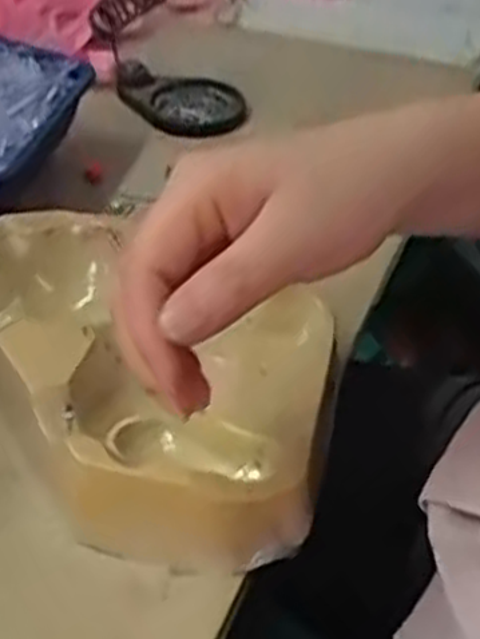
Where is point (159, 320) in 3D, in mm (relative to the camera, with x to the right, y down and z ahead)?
(-25, 0, 313)

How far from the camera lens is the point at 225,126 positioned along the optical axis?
2.235 feet

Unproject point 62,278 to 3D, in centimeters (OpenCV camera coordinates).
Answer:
(-8.9, -2.0, 49.6)

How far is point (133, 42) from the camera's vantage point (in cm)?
73.0

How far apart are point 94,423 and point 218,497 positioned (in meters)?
0.08

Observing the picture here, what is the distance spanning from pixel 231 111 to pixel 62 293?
25.1 cm

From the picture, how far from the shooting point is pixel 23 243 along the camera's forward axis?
50.2 cm

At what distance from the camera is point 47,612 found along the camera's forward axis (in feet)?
1.27

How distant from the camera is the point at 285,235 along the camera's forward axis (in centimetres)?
32.7

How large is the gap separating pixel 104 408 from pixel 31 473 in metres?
0.04

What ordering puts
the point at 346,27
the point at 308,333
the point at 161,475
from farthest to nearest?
the point at 346,27 > the point at 308,333 > the point at 161,475

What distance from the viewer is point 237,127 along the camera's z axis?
68.8cm

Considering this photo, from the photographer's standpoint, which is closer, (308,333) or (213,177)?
(213,177)

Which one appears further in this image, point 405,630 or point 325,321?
point 325,321

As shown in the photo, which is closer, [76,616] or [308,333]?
[76,616]

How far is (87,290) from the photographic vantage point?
19.45 inches

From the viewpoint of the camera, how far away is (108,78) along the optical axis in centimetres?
70.5

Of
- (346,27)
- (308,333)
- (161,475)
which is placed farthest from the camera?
(346,27)

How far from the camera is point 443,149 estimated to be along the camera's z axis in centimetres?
39.3

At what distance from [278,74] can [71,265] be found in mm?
271

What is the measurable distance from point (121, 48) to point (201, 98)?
0.218 feet

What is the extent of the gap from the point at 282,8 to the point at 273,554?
0.56 meters

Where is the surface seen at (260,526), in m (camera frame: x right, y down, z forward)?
(0.008, 0.083, 0.391)
